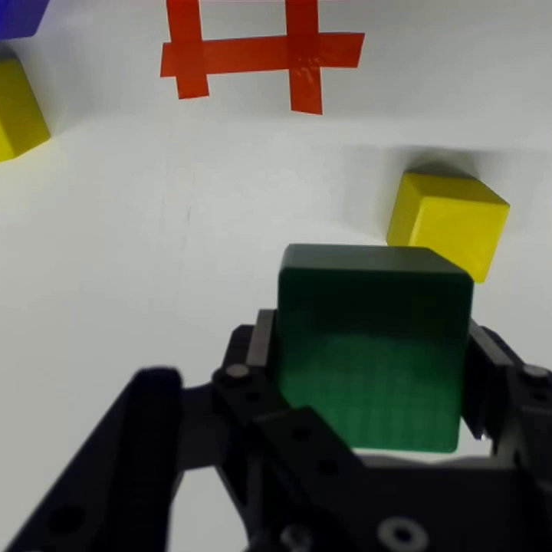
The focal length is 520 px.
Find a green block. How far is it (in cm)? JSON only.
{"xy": [375, 301], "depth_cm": 14.1}
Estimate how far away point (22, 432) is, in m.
0.446
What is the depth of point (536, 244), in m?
0.350
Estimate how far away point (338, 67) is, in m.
0.306
